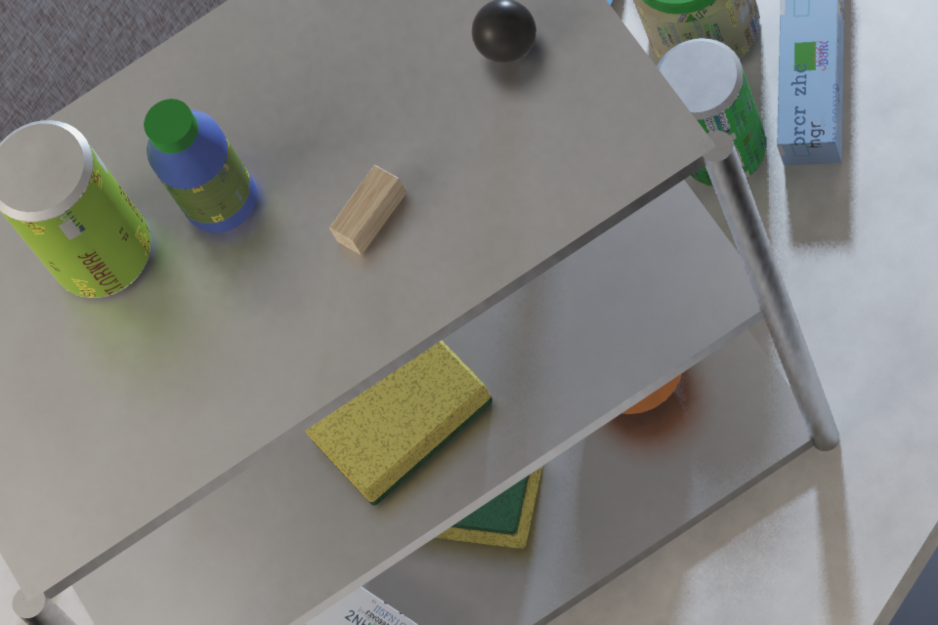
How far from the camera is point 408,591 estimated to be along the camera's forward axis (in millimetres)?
2588

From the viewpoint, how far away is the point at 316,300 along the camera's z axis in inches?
85.10

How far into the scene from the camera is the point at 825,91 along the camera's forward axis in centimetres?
264.6

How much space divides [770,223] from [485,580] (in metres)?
0.34

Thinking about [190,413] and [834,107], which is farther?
[834,107]

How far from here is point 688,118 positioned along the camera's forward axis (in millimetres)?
2153

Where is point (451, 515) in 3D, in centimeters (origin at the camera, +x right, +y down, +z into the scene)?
(-1.1, 13.3, 234.5)

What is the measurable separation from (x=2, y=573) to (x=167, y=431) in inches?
22.58

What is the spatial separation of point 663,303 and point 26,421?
45.1 centimetres

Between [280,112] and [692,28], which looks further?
[692,28]

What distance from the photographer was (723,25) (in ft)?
8.70

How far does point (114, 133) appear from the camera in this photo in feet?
7.35

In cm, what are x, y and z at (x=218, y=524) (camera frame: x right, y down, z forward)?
(-16.7, 14.2, 238.0)

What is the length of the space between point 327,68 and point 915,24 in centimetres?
63.5

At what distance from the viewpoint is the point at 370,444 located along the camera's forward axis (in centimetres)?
234.9

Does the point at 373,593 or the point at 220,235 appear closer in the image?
the point at 220,235

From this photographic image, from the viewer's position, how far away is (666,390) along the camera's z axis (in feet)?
8.40
